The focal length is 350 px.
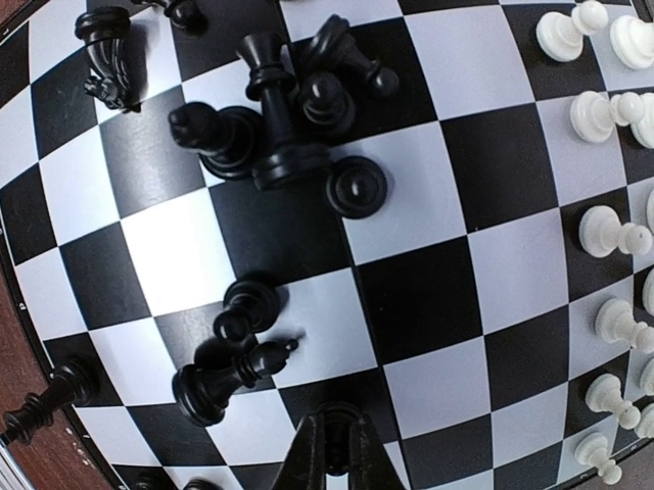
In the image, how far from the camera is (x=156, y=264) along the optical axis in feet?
0.308

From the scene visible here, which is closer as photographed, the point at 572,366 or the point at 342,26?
the point at 342,26

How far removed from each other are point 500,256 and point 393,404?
55mm

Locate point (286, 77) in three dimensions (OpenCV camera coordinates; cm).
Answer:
(-1.1, -3.8, 7.4)

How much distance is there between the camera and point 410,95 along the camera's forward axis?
84mm

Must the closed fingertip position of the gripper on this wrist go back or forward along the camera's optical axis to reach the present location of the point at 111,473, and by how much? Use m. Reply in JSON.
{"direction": "forward", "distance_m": 0.021}

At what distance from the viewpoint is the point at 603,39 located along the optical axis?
7.7 centimetres

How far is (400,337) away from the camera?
95 millimetres

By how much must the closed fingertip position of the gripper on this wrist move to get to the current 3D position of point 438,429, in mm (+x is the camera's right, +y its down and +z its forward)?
(34, 8, 9)

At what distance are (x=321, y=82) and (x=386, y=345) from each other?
2.81 inches

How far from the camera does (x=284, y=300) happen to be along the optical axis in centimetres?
9.4

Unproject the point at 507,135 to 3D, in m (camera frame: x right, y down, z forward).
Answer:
(0.048, -0.030, 0.085)

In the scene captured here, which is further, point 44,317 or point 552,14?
point 44,317

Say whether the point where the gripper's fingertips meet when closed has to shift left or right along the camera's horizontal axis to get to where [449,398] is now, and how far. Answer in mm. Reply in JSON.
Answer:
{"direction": "right", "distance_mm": 36}

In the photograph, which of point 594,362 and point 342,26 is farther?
point 594,362

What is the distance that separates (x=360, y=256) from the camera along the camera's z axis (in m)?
0.092

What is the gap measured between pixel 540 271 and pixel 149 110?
0.408 feet

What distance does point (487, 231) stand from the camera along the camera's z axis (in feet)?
0.293

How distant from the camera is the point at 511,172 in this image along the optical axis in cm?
8.6

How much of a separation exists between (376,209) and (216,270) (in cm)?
4.7

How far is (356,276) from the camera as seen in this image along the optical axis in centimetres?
9.3

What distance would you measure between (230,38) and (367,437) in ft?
0.365

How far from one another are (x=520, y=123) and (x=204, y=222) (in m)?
0.093

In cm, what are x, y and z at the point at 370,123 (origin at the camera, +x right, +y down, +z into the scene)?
(1.0, -3.1, 8.6)

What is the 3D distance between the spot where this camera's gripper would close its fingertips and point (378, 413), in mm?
15
